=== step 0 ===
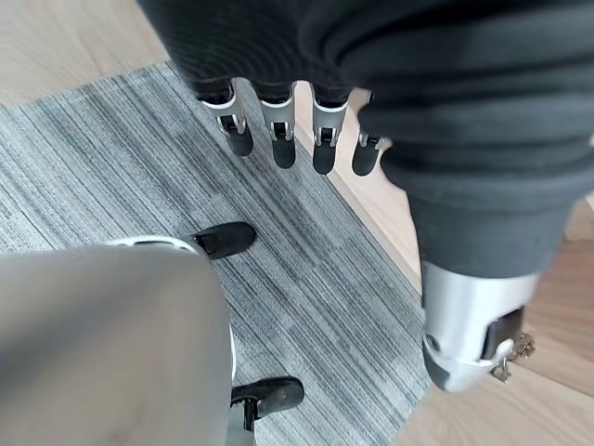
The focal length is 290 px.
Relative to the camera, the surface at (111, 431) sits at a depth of 0.127m.
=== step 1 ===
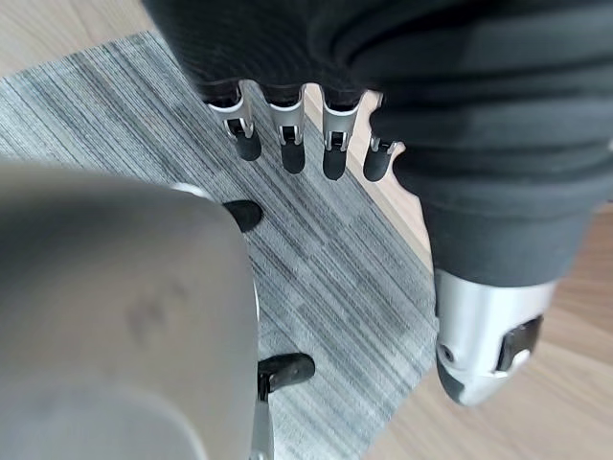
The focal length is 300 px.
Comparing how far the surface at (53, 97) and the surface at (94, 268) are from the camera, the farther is the surface at (53, 97).
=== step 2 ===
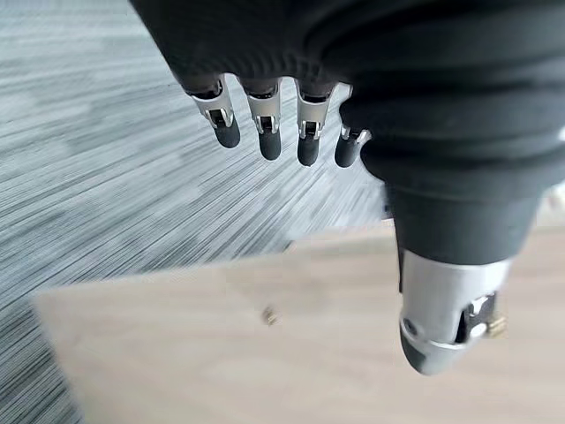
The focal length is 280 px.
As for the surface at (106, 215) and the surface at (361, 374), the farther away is the surface at (106, 215).
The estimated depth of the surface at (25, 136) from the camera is 0.566m.
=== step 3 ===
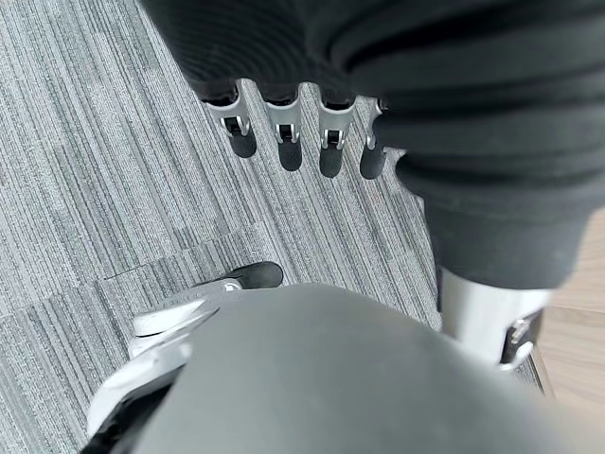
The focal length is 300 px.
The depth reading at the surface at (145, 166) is 0.601m.
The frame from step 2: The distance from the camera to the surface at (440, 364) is 0.076m.
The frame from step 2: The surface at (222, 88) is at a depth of 0.134m.
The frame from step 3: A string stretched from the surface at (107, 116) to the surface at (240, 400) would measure 0.679m.
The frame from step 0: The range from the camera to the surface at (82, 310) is 0.140m.
